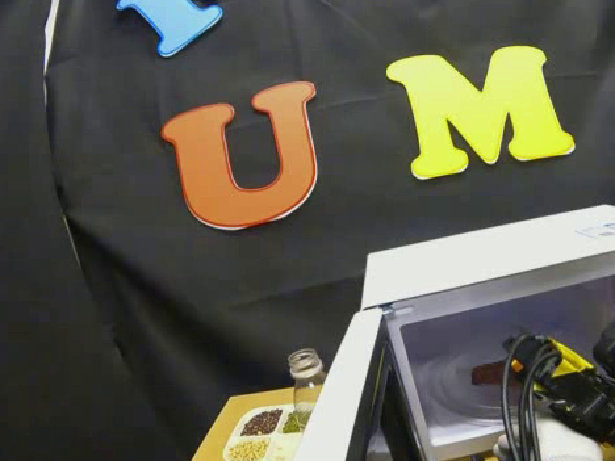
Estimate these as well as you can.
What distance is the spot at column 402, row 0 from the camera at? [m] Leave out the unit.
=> 0.75
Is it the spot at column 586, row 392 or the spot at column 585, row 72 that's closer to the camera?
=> spot at column 586, row 392
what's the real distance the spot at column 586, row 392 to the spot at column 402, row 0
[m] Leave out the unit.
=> 0.87
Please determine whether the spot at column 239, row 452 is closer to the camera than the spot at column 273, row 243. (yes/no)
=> yes
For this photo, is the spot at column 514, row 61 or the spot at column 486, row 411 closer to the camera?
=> spot at column 486, row 411
